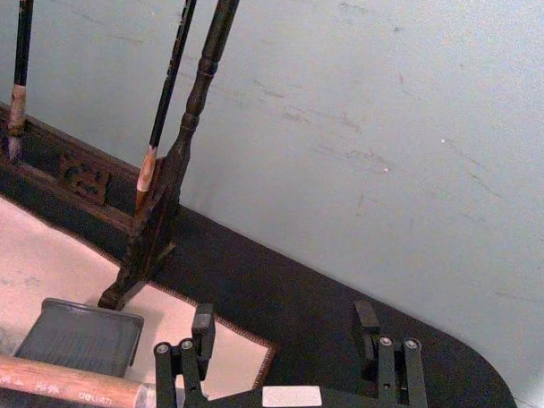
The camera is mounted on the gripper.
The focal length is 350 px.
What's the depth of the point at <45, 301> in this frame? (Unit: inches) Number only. 8.4
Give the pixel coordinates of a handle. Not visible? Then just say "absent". <55, 382>
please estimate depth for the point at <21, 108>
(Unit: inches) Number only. 10.9
